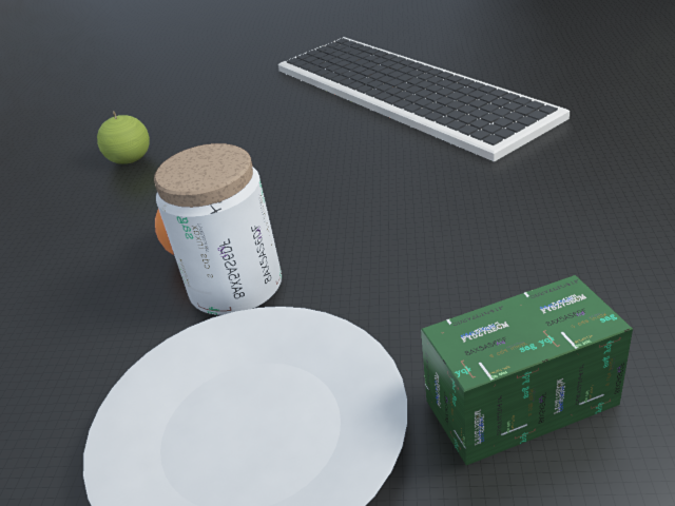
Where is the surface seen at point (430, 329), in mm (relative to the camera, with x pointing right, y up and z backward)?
(63, -51, -463)

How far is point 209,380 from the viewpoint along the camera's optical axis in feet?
1.808

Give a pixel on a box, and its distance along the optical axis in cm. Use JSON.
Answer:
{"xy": [524, 367], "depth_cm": 42.6}

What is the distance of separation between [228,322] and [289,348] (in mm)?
60

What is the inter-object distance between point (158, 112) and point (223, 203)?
0.507 meters

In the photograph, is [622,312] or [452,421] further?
[622,312]

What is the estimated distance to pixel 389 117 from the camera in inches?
34.80

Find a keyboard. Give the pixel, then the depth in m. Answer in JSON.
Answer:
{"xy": [427, 97], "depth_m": 0.882}

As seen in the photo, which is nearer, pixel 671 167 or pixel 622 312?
pixel 622 312

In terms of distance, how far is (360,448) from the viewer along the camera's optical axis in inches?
18.56

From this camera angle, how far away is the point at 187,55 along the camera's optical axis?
117.5 centimetres

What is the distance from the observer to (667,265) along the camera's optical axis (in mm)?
595

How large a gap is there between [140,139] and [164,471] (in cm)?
48.8

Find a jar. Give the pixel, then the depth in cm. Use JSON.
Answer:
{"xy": [218, 228], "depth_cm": 55.5}

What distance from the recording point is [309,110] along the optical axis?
938 millimetres

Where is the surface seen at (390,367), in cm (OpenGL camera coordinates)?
(4.0, -8.5, -51.4)

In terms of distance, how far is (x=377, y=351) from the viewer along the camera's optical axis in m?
0.530

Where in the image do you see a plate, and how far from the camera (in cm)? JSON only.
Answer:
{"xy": [251, 416], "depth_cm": 51.5}

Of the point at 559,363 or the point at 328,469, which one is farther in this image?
the point at 328,469

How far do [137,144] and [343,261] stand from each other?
0.349m

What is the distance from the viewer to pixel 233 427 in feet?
1.671
